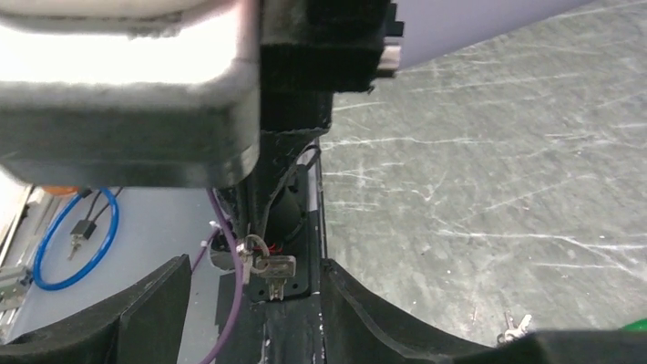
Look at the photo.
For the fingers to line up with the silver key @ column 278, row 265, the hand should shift 1.1cm right.
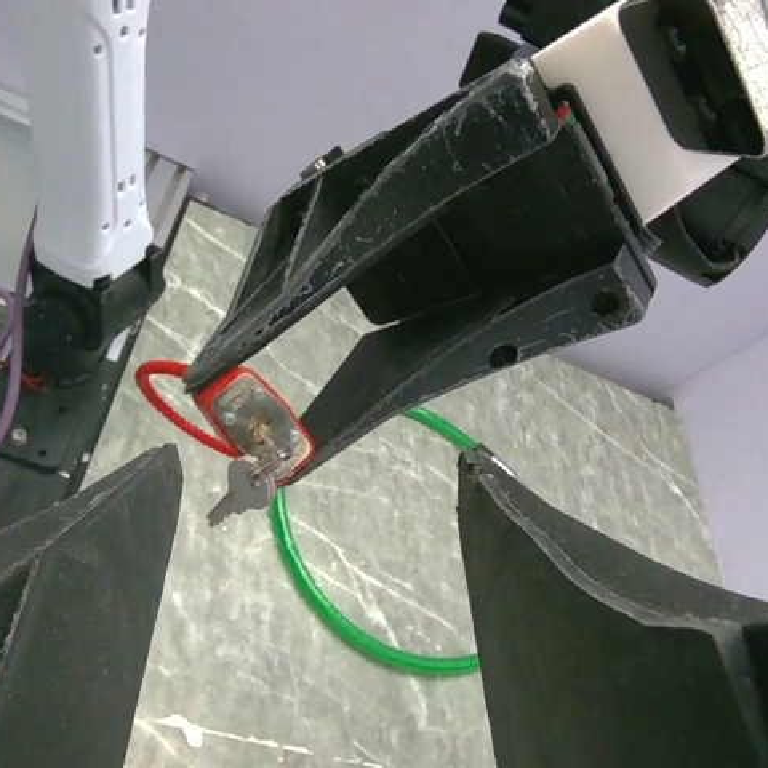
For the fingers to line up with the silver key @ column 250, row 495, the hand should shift 1.9cm left.
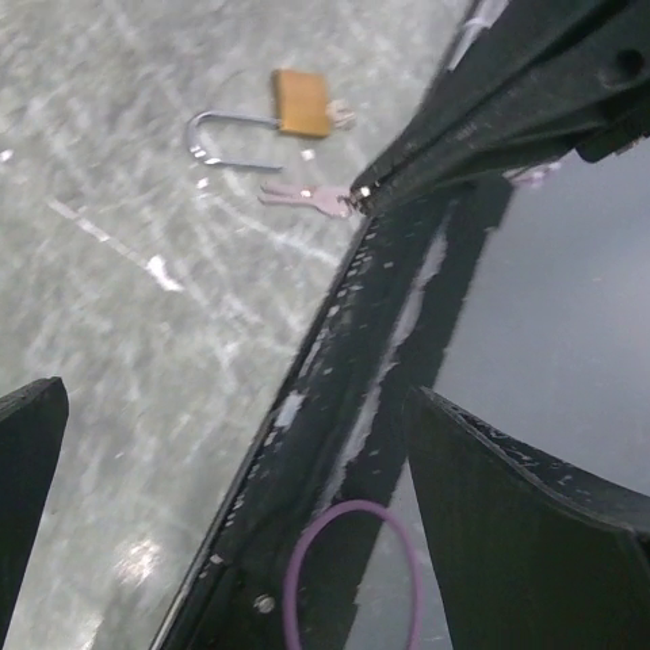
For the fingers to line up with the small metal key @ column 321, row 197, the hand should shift 5.7cm right.
